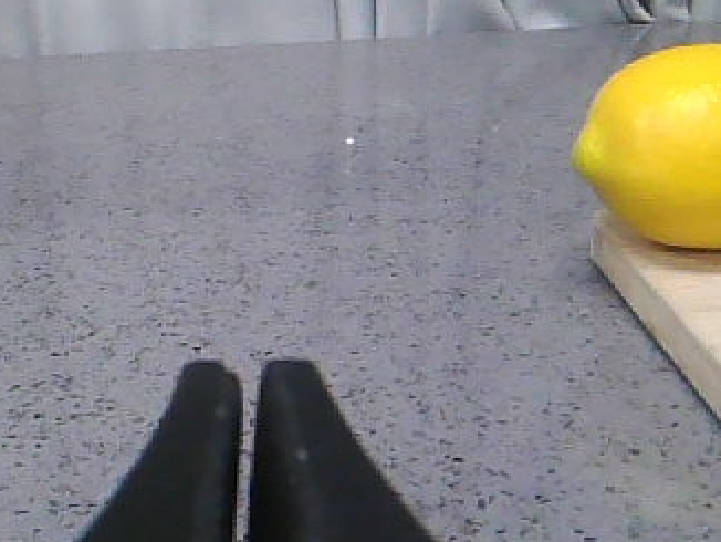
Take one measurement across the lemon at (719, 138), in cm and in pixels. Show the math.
Actual span ≈ 6.3 cm
Endpoints: (719, 45), (719, 248)
Span in pixels = 248 - 45 = 203 px
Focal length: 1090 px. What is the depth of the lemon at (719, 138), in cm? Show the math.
Depth = focal length · actual span / span in pixels = 1090 · 6.3 / 203 = 33.8 cm
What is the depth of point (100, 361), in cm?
33.7
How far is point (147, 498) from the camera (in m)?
0.085
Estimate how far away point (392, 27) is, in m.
0.711
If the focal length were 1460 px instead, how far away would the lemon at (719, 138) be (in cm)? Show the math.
Depth = focal length · actual span / span in pixels = 1460 · 6.3 / 203 = 45.3 cm
